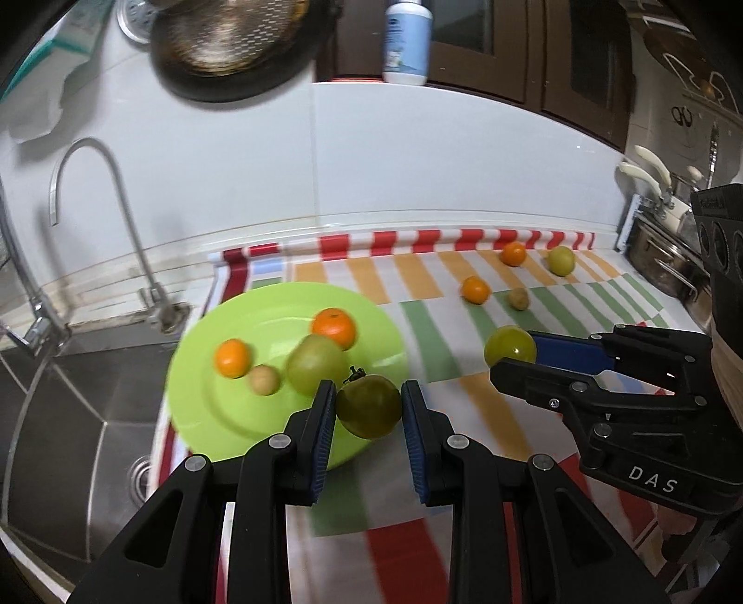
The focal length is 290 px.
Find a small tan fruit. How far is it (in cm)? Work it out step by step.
Location: (263, 380)
Edges: (263, 364), (263, 396)
Size in pixels = 396 − 364 = 32 px
True size ≈ 2.5 cm
Distance = focal length × true size ÷ size in pixels = 290 × 2.5 ÷ 32 = 22.7 cm
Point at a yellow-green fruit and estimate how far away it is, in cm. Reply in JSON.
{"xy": [560, 260], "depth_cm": 37.2}
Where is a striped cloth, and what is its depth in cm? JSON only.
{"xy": [418, 548], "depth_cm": 13.7}
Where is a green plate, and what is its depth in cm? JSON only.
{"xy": [218, 418], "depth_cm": 19.6}
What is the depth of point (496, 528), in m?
0.045
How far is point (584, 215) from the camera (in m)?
0.457
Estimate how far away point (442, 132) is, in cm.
32.3
